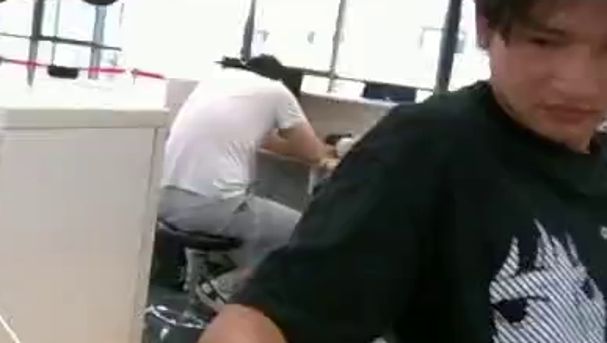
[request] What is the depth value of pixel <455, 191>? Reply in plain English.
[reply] The estimated depth of pixel <455, 191> from the camera is 644 mm.
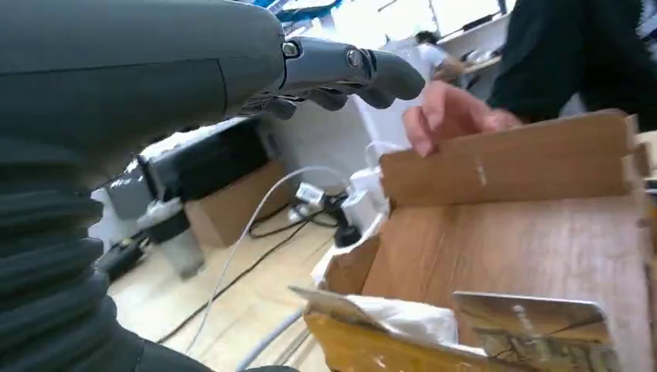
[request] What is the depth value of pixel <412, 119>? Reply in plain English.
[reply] The estimated depth of pixel <412, 119> from the camera is 290 mm.
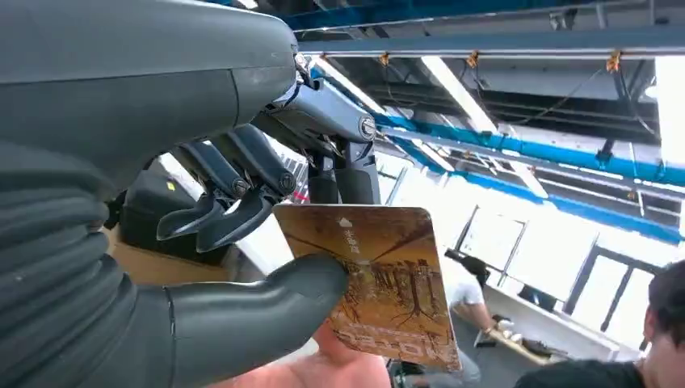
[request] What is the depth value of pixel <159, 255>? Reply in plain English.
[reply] The estimated depth of pixel <159, 255> from the camera is 683 mm.
